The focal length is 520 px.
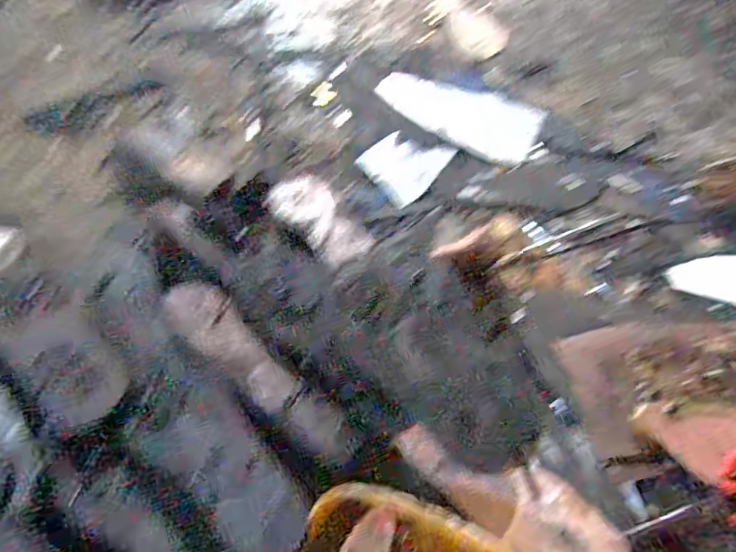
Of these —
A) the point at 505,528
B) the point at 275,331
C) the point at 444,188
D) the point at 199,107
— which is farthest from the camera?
the point at 199,107

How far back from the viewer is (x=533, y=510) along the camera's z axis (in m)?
0.502

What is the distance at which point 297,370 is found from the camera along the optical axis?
1.756 ft

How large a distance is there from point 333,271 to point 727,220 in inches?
22.81

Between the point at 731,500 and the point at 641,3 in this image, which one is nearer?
the point at 731,500

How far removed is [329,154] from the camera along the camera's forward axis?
0.824 metres

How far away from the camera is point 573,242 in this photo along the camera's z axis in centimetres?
73.1

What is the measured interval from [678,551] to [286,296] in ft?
1.521

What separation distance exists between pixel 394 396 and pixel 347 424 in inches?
2.26

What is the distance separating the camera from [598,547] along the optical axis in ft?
1.584

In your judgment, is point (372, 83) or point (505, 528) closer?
point (505, 528)

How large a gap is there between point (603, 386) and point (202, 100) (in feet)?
2.477

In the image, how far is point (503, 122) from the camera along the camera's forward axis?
0.853m

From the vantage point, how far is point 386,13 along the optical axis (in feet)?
3.557

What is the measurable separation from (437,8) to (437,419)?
34.01 inches

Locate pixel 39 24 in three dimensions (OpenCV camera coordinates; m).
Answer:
(-0.642, -0.492, 1.029)

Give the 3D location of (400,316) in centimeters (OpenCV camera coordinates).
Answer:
(3.6, 4.6, 58.5)

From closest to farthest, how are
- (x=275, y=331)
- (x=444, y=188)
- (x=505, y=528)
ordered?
(x=505, y=528) → (x=275, y=331) → (x=444, y=188)

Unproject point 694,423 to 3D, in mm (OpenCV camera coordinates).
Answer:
(338, 153, 536)

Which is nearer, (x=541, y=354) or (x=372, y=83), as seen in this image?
(x=541, y=354)

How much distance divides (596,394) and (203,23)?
98.2 cm

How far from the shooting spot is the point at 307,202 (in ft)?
2.438

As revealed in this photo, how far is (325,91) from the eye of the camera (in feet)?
3.023
